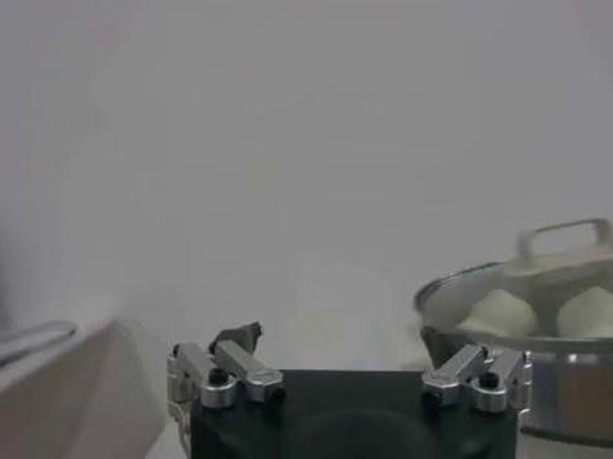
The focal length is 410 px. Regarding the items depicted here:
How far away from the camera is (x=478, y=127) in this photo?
539 mm

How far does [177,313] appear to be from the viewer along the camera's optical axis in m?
0.612

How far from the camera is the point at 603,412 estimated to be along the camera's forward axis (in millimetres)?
241

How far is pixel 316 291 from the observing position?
591mm

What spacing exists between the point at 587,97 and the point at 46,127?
0.749 m

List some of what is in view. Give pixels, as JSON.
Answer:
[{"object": "steamer", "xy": [574, 338]}]

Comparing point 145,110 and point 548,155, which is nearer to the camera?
point 548,155

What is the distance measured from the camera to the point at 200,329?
61.1cm

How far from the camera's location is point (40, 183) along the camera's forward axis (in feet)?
2.015

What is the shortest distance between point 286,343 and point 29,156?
1.518 ft

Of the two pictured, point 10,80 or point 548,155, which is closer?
point 548,155

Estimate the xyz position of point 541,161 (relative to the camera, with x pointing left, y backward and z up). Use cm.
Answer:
(-31.7, -53.6, 9.2)

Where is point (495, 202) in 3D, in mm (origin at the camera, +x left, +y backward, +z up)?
(-259, -549, 37)

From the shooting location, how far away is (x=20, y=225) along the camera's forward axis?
0.623 m

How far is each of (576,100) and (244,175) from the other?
1.501ft

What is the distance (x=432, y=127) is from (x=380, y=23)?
154mm

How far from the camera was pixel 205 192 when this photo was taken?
0.591 m
